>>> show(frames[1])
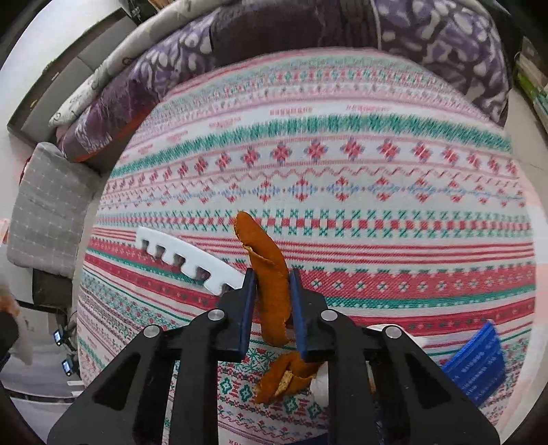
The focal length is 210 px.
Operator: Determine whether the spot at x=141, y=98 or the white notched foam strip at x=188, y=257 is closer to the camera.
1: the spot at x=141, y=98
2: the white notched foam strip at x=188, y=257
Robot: 2
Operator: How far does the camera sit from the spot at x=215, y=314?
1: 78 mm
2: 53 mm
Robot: 1
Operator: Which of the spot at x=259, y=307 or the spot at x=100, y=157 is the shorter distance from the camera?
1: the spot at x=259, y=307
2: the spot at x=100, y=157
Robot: 1
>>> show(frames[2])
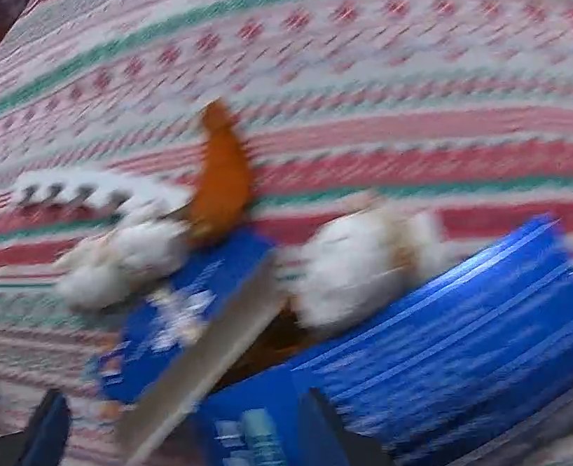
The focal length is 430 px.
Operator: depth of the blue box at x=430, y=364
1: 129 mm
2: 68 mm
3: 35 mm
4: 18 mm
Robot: 1
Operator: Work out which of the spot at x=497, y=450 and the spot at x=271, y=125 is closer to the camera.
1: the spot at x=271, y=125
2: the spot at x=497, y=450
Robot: 2
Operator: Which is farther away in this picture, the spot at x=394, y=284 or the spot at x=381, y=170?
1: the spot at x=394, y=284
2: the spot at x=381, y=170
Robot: 2
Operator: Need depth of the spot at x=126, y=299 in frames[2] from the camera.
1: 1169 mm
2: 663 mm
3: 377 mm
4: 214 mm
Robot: 4
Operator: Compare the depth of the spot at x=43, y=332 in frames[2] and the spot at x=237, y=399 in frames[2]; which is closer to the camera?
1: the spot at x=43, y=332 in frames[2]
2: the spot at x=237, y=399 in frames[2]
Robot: 2
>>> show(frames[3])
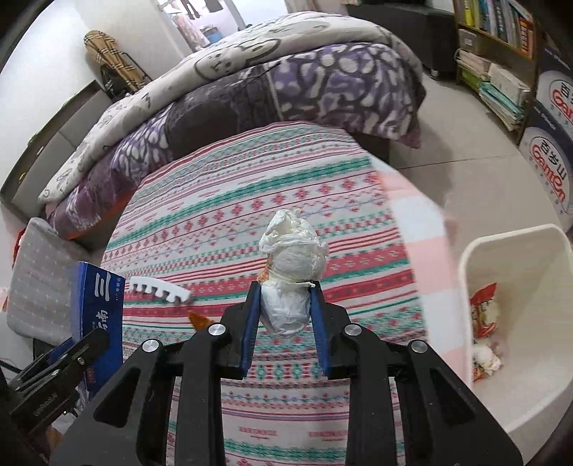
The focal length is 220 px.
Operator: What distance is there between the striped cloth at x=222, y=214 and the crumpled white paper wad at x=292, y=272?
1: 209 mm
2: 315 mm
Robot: 1
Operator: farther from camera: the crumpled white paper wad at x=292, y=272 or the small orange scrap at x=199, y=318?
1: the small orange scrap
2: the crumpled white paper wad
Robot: 1
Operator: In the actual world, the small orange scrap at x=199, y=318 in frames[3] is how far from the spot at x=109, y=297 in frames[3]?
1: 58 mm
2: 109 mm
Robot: 2
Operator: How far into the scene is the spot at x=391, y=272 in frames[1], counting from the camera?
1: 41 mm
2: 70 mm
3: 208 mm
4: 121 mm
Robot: 4
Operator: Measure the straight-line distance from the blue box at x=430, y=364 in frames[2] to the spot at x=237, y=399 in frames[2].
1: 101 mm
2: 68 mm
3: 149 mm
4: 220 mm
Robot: 2
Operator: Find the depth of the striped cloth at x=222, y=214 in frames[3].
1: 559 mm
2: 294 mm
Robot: 2
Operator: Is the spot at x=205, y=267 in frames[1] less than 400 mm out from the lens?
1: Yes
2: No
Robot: 1
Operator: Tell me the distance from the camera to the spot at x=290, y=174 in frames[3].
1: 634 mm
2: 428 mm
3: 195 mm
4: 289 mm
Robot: 4
